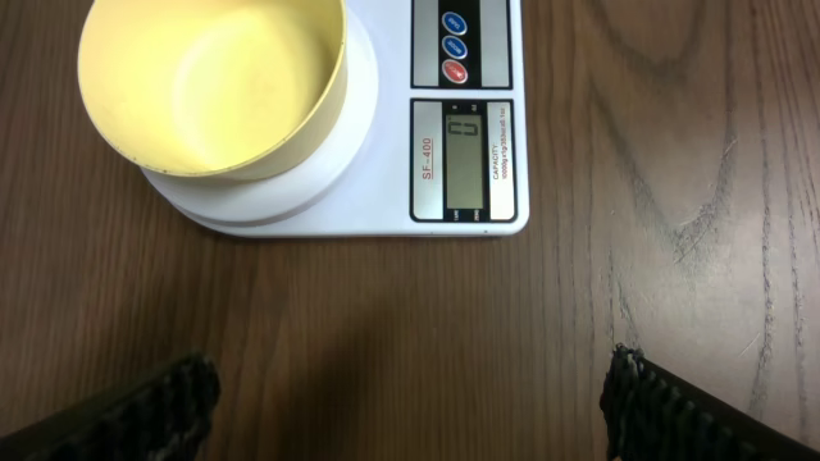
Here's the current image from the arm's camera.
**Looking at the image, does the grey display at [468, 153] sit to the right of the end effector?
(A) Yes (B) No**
(A)

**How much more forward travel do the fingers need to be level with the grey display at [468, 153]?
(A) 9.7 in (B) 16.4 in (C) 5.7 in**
(C)

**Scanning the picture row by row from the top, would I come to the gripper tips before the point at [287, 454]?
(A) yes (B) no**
(A)

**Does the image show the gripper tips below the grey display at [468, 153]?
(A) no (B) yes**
(B)

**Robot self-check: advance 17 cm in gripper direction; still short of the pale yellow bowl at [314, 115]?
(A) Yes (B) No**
(B)

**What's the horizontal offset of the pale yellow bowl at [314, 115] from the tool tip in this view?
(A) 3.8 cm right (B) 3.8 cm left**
(B)

